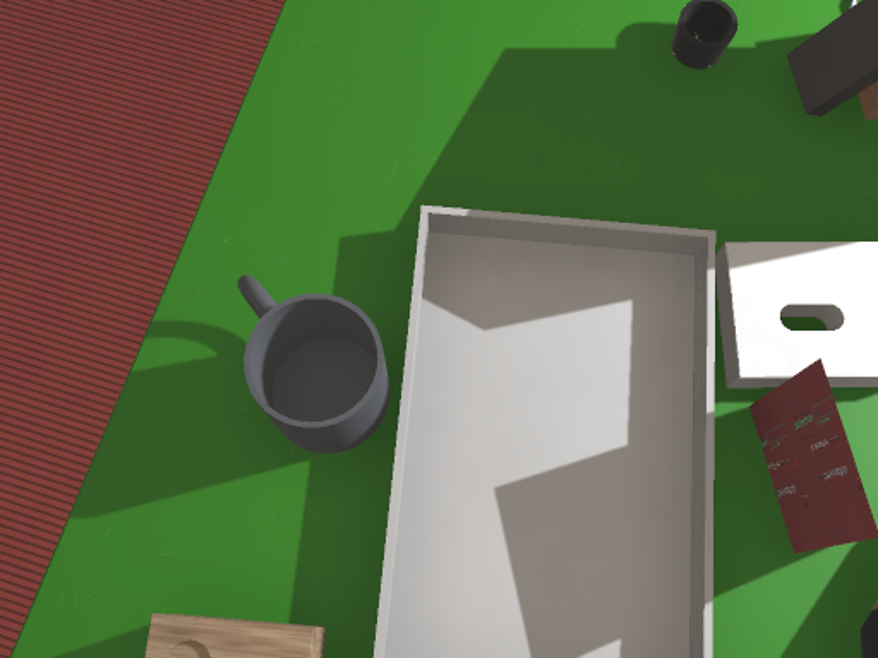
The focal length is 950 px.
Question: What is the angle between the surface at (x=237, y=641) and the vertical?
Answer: 90°

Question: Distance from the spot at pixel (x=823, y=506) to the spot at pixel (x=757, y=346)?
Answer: 102 mm

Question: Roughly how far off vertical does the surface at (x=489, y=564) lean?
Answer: 90°

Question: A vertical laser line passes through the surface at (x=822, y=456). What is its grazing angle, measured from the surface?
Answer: 0°

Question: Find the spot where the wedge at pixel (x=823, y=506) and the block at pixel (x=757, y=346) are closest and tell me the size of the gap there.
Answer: 7 mm

